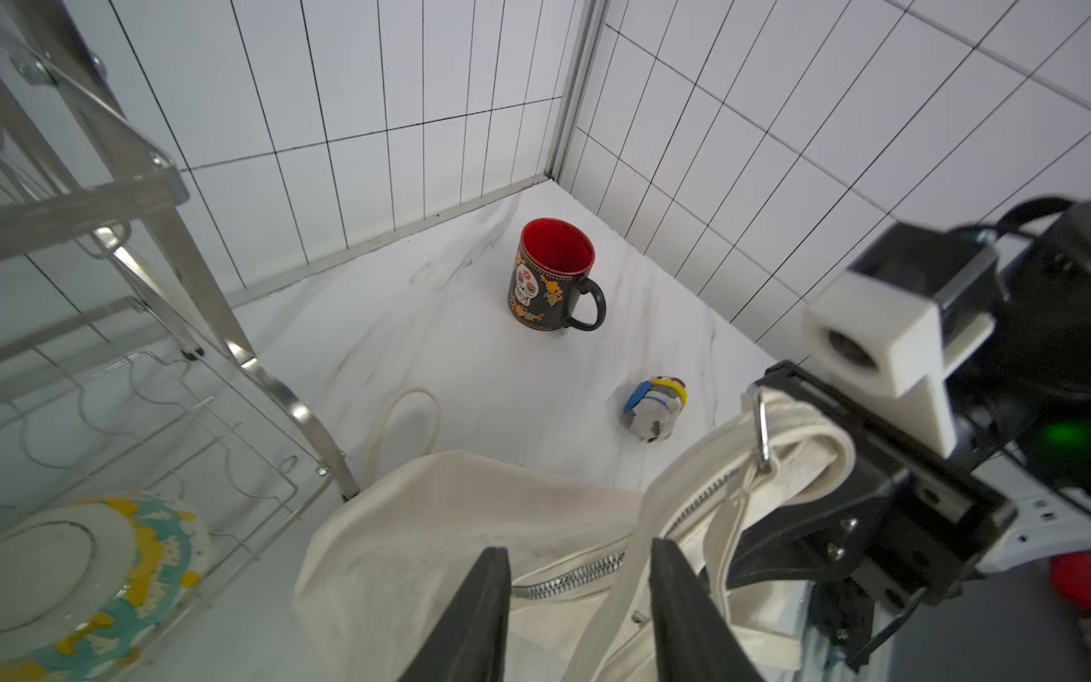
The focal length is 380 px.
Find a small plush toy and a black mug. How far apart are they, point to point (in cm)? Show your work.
Small plush toy: at (656, 408), depth: about 47.7 cm
Black mug: at (551, 277), depth: about 46.6 cm
Gap across the image: about 19.9 cm
Depth gap = 47.7 - 46.6 = 1.1 cm
Total distance = sqrt(gap across the image^2 + depth gap^2) = sqrt(19.9^2 + 1.1^2) = 19.9 cm
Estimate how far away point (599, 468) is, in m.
0.47
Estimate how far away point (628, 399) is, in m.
0.54
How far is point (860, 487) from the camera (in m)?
0.15
